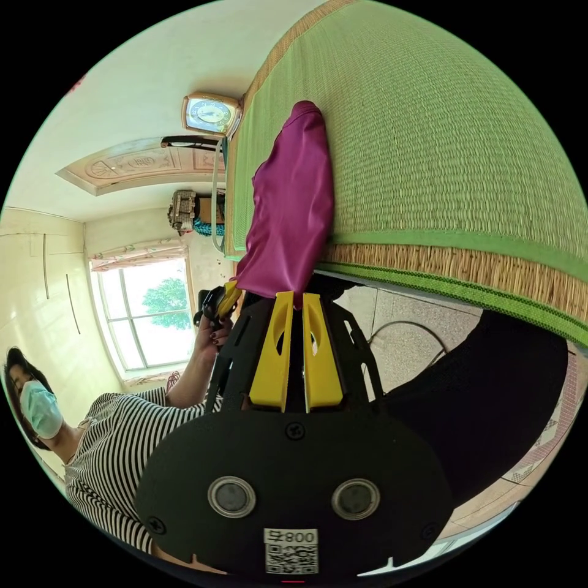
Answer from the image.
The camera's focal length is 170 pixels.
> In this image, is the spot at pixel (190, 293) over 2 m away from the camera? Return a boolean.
True
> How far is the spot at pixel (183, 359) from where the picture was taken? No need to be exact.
3.3 m
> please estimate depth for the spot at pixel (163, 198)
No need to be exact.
1.9 m
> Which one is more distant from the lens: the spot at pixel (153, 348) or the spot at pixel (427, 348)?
The spot at pixel (153, 348)
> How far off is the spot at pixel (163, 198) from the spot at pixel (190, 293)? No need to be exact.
1.8 m
